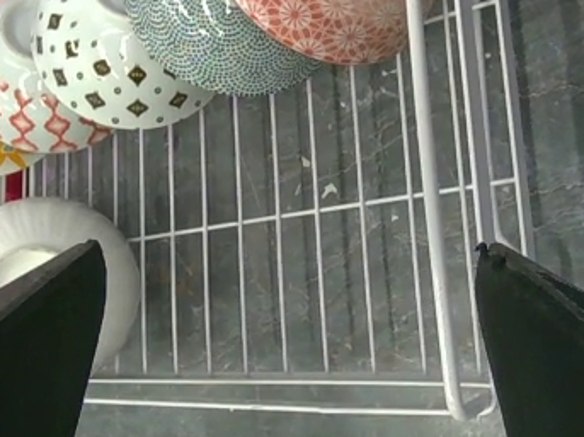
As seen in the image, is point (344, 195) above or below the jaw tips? above
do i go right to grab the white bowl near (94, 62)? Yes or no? no
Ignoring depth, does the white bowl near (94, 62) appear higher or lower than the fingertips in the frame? higher
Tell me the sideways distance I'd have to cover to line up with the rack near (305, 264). right by 0.8 cm
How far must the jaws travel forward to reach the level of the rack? 13.9 cm
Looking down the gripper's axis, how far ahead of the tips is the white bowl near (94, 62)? 18.6 cm
